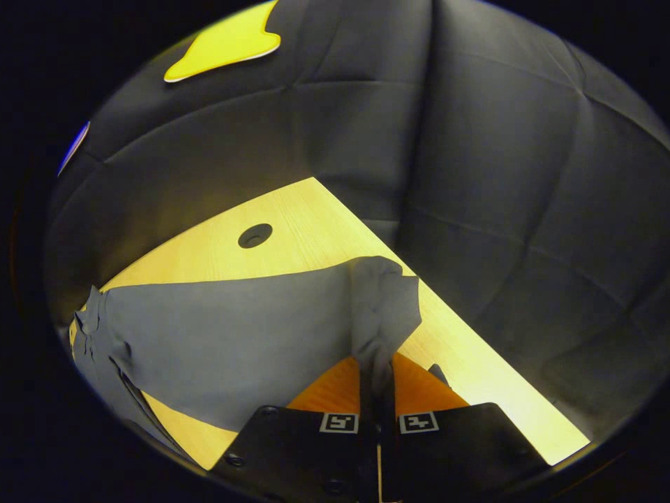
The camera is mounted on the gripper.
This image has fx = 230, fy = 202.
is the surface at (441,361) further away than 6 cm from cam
yep
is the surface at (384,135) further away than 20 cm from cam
yep
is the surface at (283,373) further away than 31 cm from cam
nope
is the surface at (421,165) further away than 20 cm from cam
yep
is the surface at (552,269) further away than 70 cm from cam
nope
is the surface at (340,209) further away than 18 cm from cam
yep
